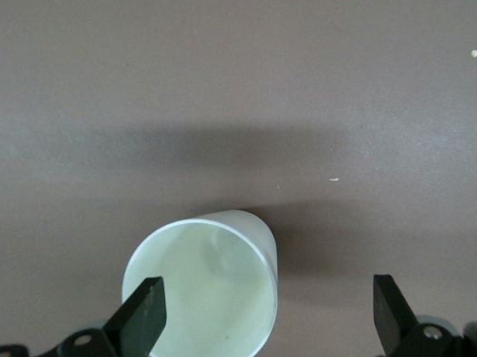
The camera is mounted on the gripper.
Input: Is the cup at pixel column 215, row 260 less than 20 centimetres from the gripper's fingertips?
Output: Yes.
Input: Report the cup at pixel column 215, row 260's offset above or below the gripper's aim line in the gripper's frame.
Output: 2.7 centimetres down.
